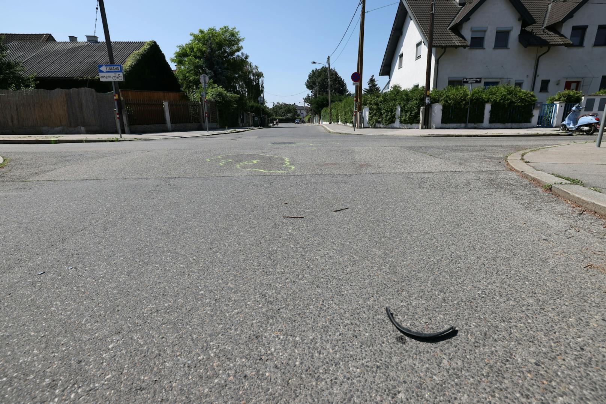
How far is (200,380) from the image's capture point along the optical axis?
56.9 inches

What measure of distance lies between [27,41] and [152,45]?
44.2 ft

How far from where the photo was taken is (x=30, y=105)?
57.8ft

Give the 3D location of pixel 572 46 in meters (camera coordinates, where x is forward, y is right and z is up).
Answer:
(24.38, 20.23, 11.70)

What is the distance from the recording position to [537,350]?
1.59m

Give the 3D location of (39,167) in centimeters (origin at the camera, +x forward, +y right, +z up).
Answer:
(719, -583, 77)

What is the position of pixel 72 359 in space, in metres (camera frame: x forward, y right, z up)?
(1.57, -1.11, -0.76)

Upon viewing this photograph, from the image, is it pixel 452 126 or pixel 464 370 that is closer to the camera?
pixel 464 370

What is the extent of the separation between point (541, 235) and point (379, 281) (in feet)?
6.15

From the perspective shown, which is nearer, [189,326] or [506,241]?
[189,326]

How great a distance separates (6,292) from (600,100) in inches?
1069

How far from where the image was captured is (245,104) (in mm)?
38562

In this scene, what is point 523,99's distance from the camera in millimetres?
19844

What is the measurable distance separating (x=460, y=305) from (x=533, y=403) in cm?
67

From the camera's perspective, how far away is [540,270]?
93.2 inches

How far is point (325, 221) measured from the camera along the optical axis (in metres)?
3.48

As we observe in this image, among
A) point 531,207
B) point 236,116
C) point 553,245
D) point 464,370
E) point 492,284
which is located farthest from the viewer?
point 236,116

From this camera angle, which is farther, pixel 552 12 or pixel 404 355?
pixel 552 12

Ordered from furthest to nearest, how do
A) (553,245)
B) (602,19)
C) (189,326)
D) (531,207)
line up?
1. (602,19)
2. (531,207)
3. (553,245)
4. (189,326)

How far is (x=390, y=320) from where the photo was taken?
1.83 m

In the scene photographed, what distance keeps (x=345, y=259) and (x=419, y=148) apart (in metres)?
8.15

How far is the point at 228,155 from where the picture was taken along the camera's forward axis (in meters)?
8.58

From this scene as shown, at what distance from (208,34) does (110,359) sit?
45.9 metres
